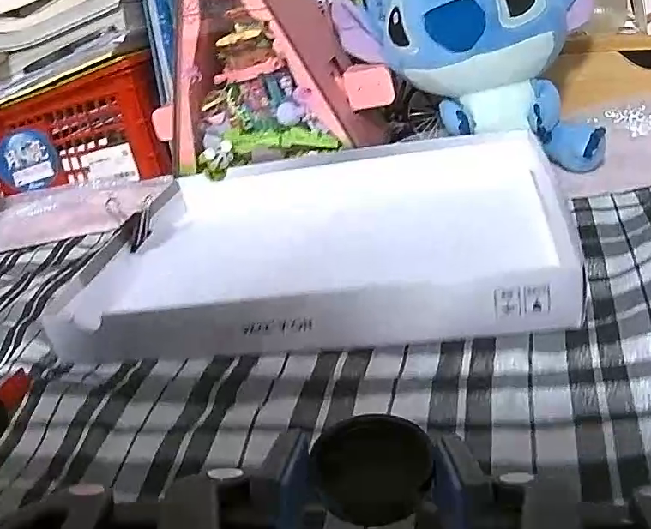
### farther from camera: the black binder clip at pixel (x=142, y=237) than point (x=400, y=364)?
yes

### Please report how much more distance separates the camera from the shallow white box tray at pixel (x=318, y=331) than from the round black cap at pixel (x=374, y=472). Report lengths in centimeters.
16.9 cm

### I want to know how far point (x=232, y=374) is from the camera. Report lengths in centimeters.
31.6 cm

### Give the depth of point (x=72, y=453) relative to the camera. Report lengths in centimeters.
28.7 cm

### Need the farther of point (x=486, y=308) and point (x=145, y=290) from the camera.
point (x=145, y=290)

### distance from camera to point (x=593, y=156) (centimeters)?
44.2 cm

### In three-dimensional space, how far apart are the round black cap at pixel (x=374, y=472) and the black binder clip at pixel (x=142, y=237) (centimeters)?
36.6 cm

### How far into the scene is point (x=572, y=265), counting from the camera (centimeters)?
27.5 cm

